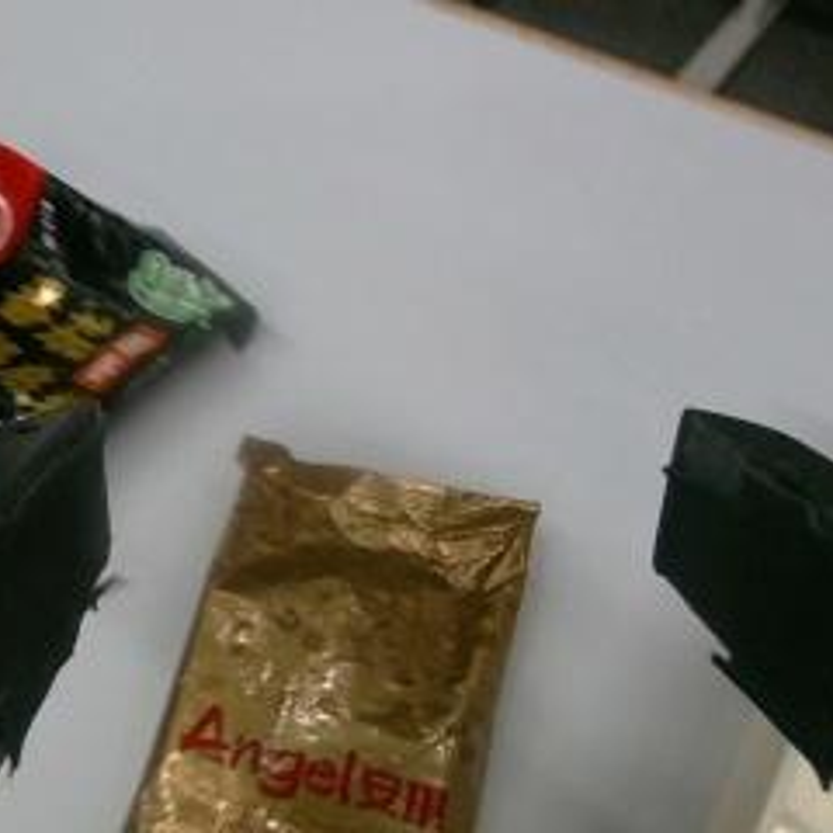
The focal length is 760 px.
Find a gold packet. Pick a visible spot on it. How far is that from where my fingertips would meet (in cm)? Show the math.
Where the fingertips would meet: at (366, 473), depth ≈ 11.2 cm
Gold packet: at (327, 730), depth ≈ 18.5 cm
Ahead = object depth − fingertip depth = 18.5 − 11.2 = 7.3 cm
Right of the fingertips ≈ -0.3 cm
Down from the fingertips ≈ 6.9 cm
Distance = √(ahead² + right² + down²) = √(7.3² + (-0.3)² + 6.9²) = 10.0 cm
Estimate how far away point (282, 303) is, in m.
0.296
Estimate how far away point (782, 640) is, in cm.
7.4
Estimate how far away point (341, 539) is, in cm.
21.8
